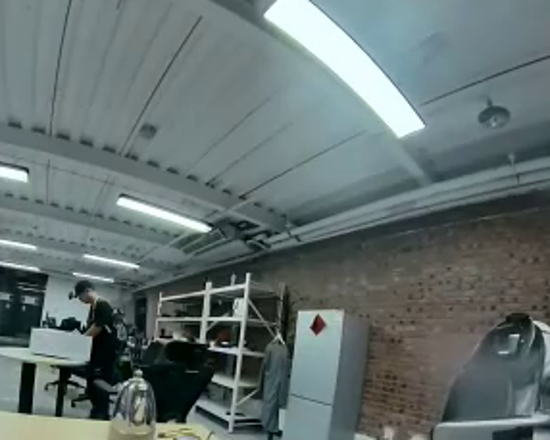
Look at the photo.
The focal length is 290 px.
> Depth reading at the point at (22, 287), in feet? Round it. Tell me briefly.
12ft.
> How far back from the lens is the point at (370, 148), in feet? Round it. Tell me briefly.
Somewhere near 9ft.
> What's the distance from my viewpoint to the point at (324, 162), in feet? Round it. Tell me briefly.
About 10ft from the camera.
> Which is nearer to the camera, would you say: the point at (24, 120) or the point at (297, 264)? Tell me briefly.
It looks like the point at (24, 120) is nearer.
